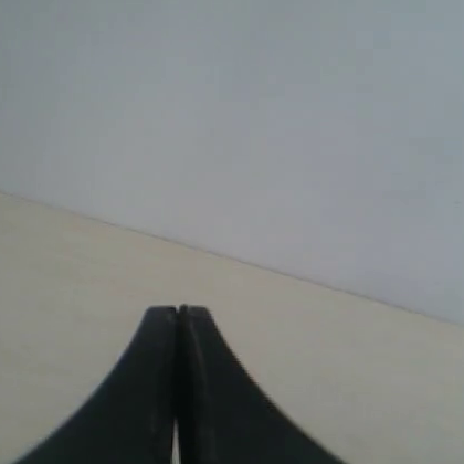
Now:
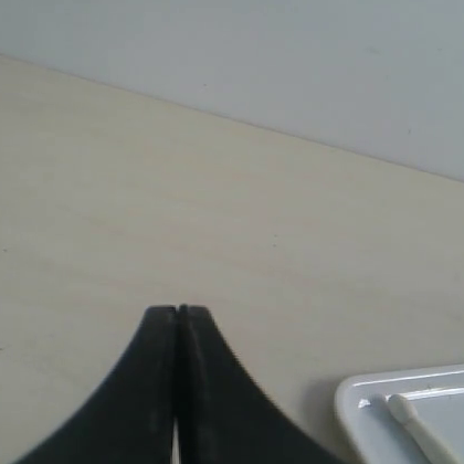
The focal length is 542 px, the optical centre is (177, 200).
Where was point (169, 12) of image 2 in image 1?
[83, 136]
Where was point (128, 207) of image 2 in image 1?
[33, 332]
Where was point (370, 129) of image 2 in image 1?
[269, 245]
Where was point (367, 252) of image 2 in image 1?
[264, 370]
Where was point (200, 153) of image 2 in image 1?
[110, 269]
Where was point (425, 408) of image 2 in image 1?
out of view
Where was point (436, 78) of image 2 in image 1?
[322, 203]
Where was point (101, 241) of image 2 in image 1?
[1, 372]
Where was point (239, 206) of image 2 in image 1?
hidden
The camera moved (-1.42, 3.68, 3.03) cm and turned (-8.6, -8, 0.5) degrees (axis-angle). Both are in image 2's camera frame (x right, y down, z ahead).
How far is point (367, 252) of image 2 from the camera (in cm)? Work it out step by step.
Match in image 1: (264, 370)
Lens distortion: small
With the camera's turn undone = (264, 370) rotated by (8.6, 8, -0.5) degrees = (341, 287)
Parallax in y = 287 - 252 = 35 px
Pixels from centre = 287 - 200 = 87 px
Depth = (focal length × move down - pixels from centre × move ahead) / parallax = (542 × 3.68 - 87 × 3.03) / 35 = (1994.56 - 263.61) / 35 = 1730.95 / 35 = 49.5 cm
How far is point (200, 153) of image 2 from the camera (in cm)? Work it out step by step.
Match in image 1: (110, 269)
Lens distortion: small
With the camera's turn undone = (110, 269) rotated by (8.6, 8, -0.5) degrees = (187, 187)
Parallax in y = 187 - 153 = 34 px
Pixels from centre = 187 - 200 = -13 px
Depth = (focal length × move down - pixels from centre × move ahead) / parallax = (542 × 3.68 - (-13) × 3.03) / 34 = (1994.56 - (-39.39)) / 34 = 2033.95 / 34 = 59.8 cm
